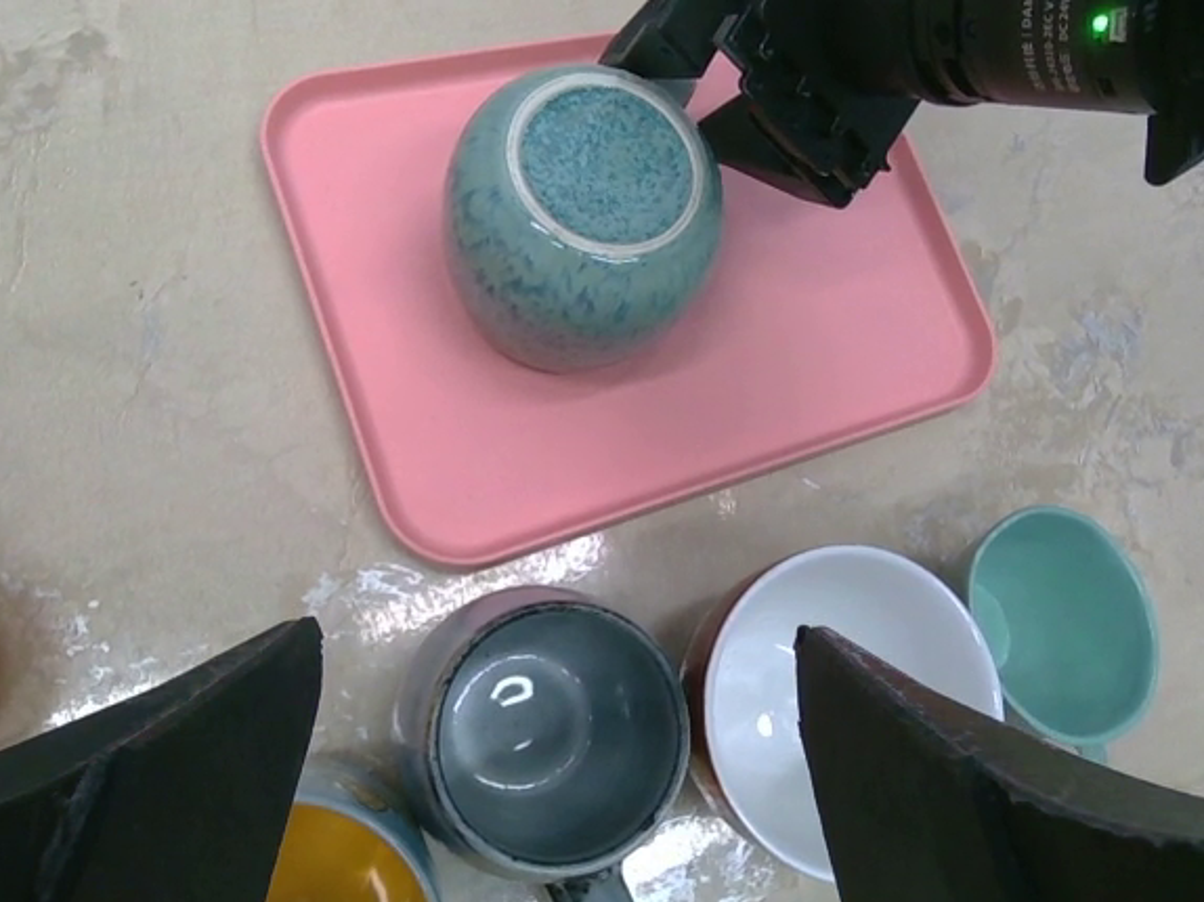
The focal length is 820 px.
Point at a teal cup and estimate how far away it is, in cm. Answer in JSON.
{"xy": [1056, 596], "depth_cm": 35.9}
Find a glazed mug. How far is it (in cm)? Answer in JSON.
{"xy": [542, 728], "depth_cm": 31.2}
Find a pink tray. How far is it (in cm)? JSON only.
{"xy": [835, 330], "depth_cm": 39.3}
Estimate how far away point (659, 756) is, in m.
0.258
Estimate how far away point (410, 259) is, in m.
0.347
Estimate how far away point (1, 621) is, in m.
0.285
